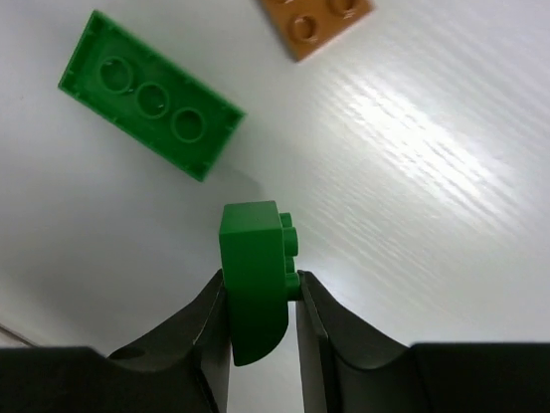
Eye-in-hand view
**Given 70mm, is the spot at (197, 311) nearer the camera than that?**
No.

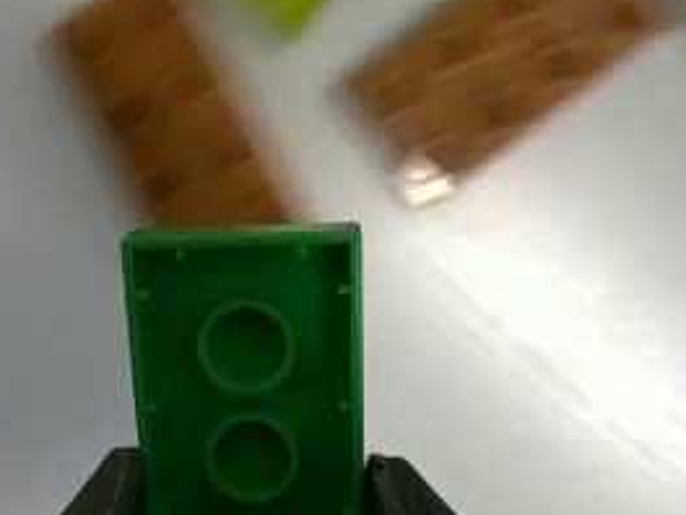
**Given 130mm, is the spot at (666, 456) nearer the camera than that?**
No.

